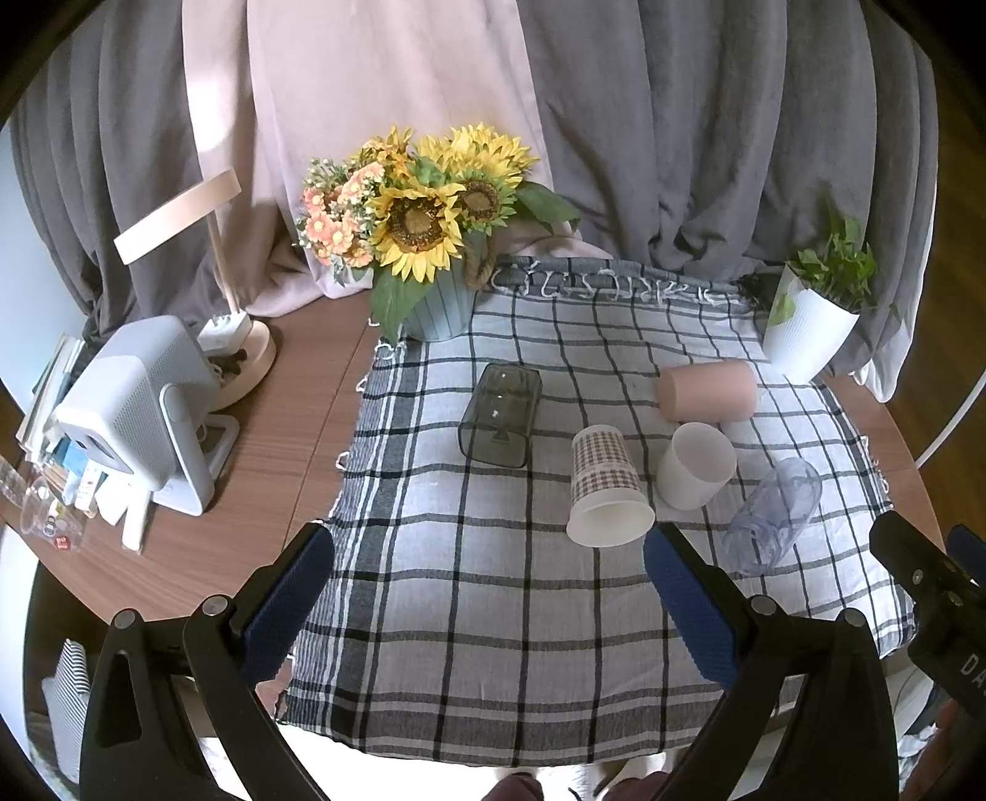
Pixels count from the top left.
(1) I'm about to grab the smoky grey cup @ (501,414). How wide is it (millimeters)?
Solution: About 77 mm, judging by the image.
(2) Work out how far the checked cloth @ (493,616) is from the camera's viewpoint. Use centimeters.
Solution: About 28.2 cm from the camera.
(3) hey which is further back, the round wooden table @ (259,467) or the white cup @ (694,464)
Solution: The round wooden table is the farther one.
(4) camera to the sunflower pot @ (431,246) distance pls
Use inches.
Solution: Estimated at 12.7 in.
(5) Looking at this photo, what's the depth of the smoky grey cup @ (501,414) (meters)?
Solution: The smoky grey cup @ (501,414) sits about 0.416 m away.
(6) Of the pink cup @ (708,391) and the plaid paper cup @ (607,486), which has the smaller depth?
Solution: Going with the plaid paper cup.
